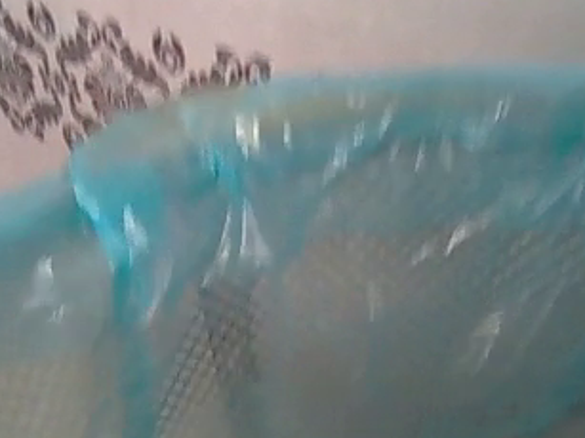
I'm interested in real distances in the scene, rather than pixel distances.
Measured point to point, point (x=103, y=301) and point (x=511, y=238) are 7.3cm apart.
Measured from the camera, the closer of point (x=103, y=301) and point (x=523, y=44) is point (x=103, y=301).
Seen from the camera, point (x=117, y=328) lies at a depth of 12.6cm.
